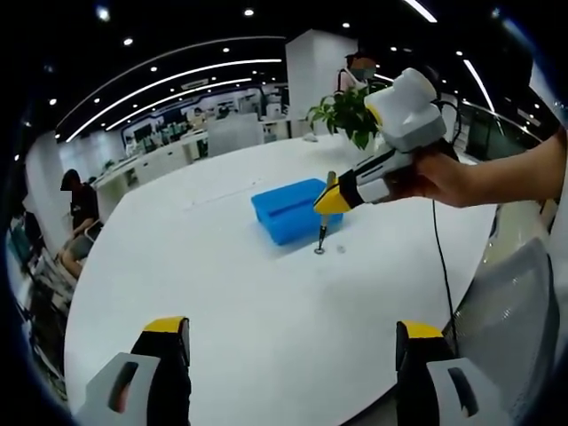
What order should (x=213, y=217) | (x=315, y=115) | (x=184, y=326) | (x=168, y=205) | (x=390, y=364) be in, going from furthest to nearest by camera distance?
(x=315, y=115)
(x=168, y=205)
(x=213, y=217)
(x=390, y=364)
(x=184, y=326)

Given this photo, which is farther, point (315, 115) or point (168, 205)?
point (315, 115)

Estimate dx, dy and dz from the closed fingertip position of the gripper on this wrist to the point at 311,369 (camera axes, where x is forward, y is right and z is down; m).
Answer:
(0.058, 0.018, 0.106)

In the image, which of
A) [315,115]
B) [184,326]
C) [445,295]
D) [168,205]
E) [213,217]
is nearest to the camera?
[184,326]

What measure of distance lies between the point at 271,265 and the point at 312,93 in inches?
112.50

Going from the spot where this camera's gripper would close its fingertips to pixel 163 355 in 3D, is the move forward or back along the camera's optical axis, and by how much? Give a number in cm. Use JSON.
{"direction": "back", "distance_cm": 6.2}

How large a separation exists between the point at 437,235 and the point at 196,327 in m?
0.490

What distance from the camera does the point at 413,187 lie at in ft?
0.622

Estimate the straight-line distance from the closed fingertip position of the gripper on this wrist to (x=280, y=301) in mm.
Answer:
147

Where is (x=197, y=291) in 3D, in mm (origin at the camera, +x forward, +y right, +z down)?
(269, -159, 104)

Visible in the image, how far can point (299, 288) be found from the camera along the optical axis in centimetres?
26.9

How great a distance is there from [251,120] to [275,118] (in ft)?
5.047

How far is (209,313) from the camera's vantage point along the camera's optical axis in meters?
0.238

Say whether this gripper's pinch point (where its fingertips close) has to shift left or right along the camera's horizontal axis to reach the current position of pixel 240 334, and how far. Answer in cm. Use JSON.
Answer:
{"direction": "left", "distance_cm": 7.5}

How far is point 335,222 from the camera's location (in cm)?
38.7

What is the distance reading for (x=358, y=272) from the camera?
0.931 ft

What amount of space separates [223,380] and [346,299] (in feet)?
0.659

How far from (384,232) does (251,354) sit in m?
0.325

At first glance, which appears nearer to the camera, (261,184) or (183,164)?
(261,184)

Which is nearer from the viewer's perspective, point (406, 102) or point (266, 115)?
point (406, 102)

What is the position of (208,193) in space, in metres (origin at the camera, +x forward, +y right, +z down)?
(0.555, -0.277, -0.112)

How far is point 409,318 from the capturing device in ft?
0.674

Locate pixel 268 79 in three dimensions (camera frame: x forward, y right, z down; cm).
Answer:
(397.4, -70.2, -415.4)

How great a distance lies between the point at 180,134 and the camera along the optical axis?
142.36 inches

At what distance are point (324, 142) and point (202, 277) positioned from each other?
37.31 inches

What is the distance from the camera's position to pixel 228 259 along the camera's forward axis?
0.326 meters

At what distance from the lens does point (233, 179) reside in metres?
0.625
